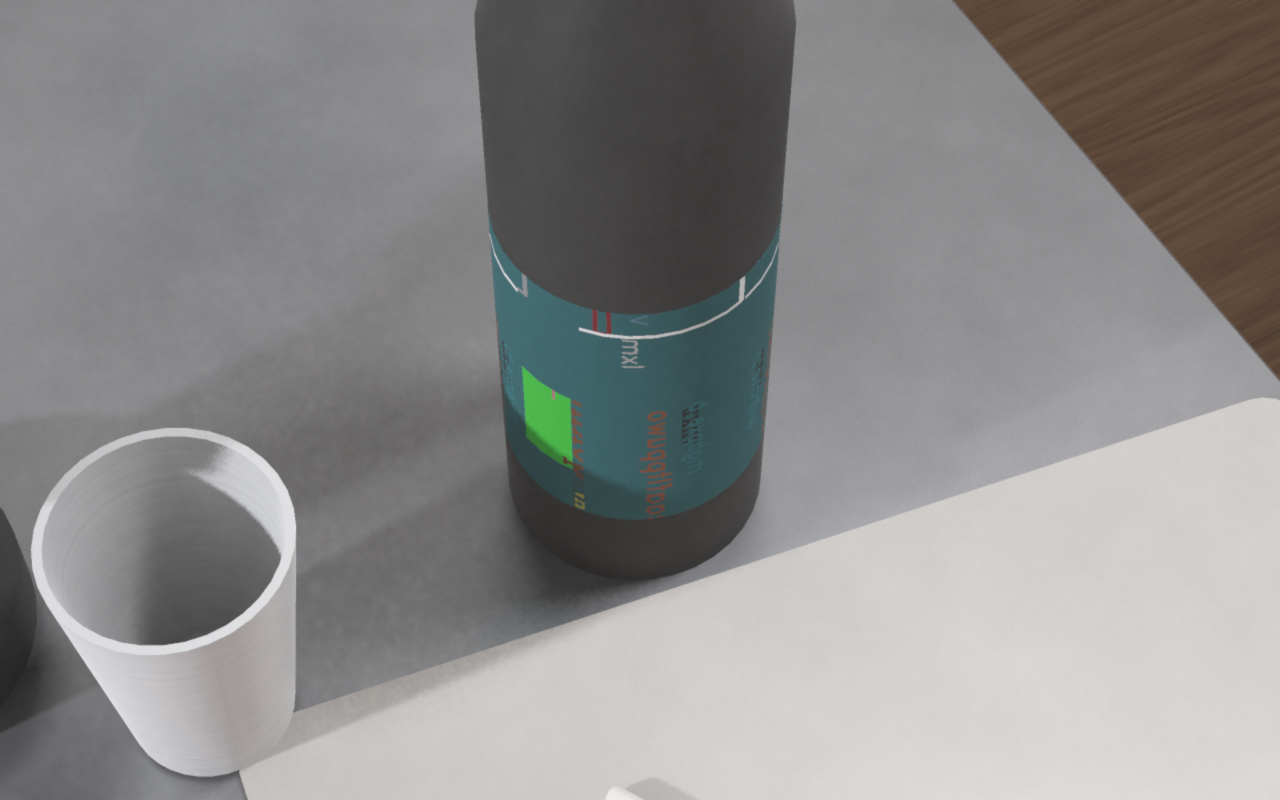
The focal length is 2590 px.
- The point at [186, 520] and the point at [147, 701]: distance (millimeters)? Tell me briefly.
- Roughly 65 millimetres.
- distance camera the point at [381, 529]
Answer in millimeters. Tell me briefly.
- Somewhere near 887 millimetres.
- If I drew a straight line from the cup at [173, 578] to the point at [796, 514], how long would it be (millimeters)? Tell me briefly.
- Looks like 213 millimetres.
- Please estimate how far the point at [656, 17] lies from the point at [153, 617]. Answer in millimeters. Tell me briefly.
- About 292 millimetres apart.
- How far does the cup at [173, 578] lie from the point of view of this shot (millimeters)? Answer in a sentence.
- It's about 833 millimetres away.
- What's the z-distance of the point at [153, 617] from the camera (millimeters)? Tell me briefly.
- Around 840 millimetres.
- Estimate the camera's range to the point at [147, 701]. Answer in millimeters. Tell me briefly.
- Depth: 775 millimetres.
